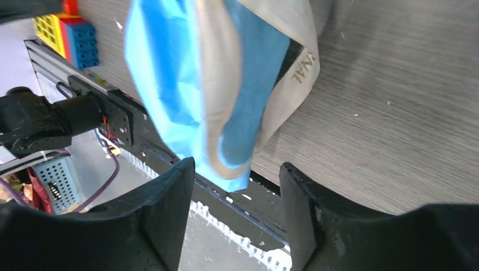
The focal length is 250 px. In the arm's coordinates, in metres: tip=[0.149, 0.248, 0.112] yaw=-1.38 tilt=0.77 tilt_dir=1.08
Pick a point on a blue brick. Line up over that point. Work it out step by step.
Blue brick: pixel (80, 30)
Going straight down, the gripper lands at: (301, 120)
Offset right in the picture ≈ -0.338 m
Offset up in the picture ≈ 0.069 m
Picture right, in the arm's axes = (cos(yaw), sin(yaw)) = (cos(-1.38), sin(-1.38)) = (0.190, -0.982)
Picture up, in the arm's axes = (-sin(yaw), cos(yaw)) = (0.982, 0.190)
Move = offset right × picture right + offset up × picture up = -0.338 × (0.190, -0.982) + 0.069 × (0.982, 0.190) = (0.004, 0.345) m
New position = tip + move = (0.149, 0.248) + (0.004, 0.345) = (0.153, 0.593) m
Length of the move = √(0.004² + 0.345²) = 0.345 m
Lined up to begin with (within 0.02 m)? 0.345 ≥ 0.02, so no
